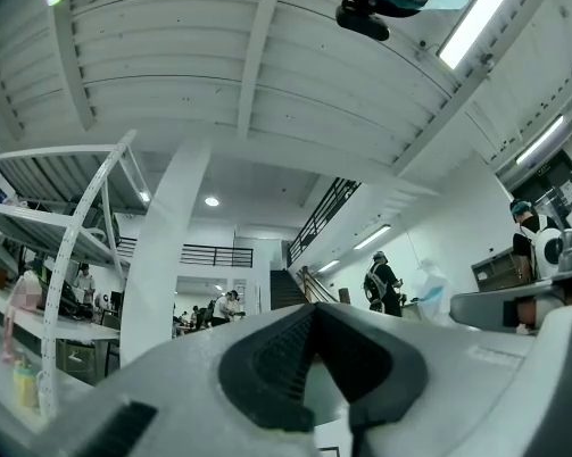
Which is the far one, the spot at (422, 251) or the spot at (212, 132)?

The spot at (422, 251) lies farther out.

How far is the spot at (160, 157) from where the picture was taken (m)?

About 4.38 m.

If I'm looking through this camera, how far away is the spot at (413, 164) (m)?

1.81 m.

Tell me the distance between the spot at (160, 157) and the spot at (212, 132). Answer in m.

Looks like 4.27 m.

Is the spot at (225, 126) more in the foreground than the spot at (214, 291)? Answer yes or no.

Yes

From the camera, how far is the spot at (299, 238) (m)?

The camera is 6.35 m from the spot at (299, 238).

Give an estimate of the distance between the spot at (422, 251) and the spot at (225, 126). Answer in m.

Roughly 3.75 m in a straight line.

